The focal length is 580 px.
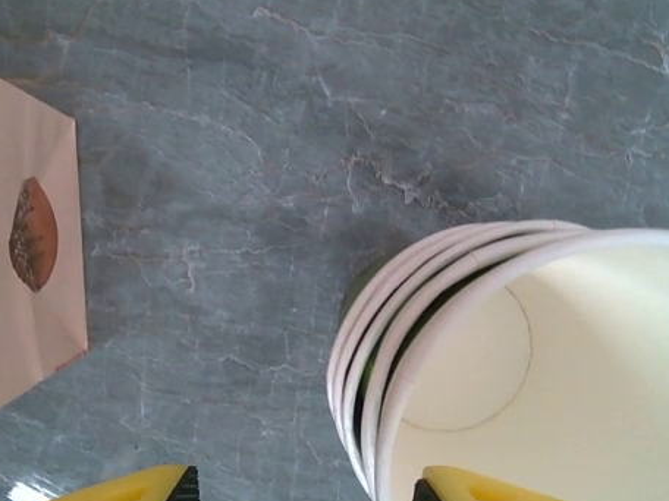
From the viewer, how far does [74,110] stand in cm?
26.2

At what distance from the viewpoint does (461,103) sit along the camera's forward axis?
0.280 metres

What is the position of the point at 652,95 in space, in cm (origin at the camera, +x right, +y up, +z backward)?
(15.2, 7.4, -28.9)

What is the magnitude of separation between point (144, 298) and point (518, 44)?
8.42 inches

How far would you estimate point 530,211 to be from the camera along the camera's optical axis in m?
0.285

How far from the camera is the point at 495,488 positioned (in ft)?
0.264

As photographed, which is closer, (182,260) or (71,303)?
(71,303)

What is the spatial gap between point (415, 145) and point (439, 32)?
53 mm

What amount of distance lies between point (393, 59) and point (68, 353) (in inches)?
7.86

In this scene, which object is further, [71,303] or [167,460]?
[167,460]

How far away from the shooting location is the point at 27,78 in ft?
0.854

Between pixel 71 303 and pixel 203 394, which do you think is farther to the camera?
pixel 203 394

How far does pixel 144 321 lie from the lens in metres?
0.269

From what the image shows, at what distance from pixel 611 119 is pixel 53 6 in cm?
26.7

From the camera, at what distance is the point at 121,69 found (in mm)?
264

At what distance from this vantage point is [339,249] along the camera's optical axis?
27.7 cm

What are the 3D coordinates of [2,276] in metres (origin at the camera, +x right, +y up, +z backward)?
(-0.113, -0.009, -0.188)

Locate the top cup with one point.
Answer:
[600,365]
